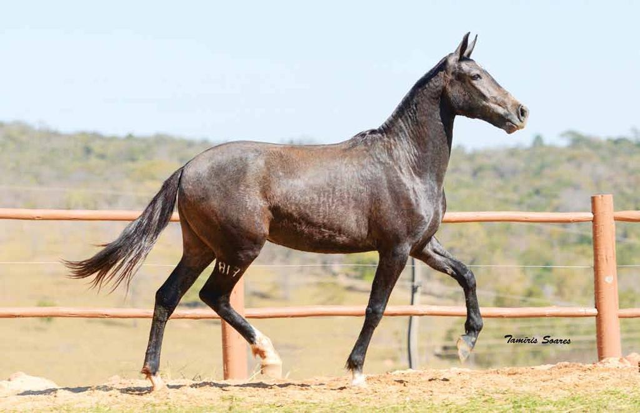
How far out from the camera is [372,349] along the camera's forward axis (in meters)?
43.5

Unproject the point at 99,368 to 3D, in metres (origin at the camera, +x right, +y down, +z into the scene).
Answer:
(-4.22, 3.09, 33.94)

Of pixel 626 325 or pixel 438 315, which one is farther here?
pixel 626 325

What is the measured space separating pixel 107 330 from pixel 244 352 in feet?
104

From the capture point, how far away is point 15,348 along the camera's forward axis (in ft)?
127

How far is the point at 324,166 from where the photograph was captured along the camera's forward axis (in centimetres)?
1155

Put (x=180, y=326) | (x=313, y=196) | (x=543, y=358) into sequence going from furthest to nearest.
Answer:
1. (x=180, y=326)
2. (x=543, y=358)
3. (x=313, y=196)

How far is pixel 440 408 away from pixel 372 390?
1261 millimetres

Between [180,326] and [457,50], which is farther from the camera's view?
[180,326]

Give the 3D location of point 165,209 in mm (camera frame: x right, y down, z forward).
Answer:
(-1004, 20, 11547)

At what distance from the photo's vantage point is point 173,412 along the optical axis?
1004 centimetres

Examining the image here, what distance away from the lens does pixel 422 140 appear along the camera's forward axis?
1187cm

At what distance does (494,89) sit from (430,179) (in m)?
0.73

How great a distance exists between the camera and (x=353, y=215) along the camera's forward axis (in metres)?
11.4

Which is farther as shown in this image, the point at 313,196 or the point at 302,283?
the point at 302,283

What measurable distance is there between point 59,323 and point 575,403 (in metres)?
36.2

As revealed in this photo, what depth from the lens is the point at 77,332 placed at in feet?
145

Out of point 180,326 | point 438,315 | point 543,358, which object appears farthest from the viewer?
point 180,326

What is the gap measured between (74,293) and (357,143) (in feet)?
116

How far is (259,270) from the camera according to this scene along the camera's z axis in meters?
47.2

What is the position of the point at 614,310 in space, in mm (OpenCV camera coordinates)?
(2327, 824, 14047)

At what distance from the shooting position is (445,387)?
1121 centimetres

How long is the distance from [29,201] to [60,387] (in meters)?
55.4
